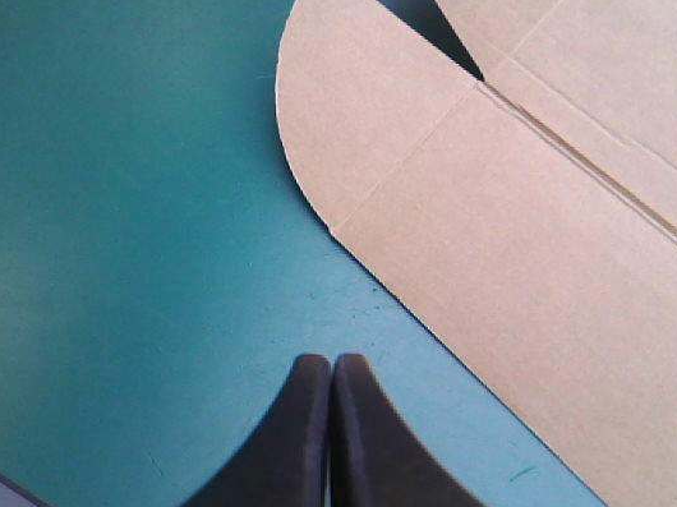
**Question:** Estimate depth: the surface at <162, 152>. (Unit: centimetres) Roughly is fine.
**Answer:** 31 centimetres

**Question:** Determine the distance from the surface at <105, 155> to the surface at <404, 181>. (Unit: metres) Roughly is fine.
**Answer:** 0.15 metres

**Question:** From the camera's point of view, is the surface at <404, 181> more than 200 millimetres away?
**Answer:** yes

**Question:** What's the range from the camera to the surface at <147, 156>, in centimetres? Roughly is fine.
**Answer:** 31 centimetres

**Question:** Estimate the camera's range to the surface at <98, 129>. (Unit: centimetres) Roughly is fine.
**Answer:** 31 centimetres

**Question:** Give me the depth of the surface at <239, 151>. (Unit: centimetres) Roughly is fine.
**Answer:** 31 centimetres

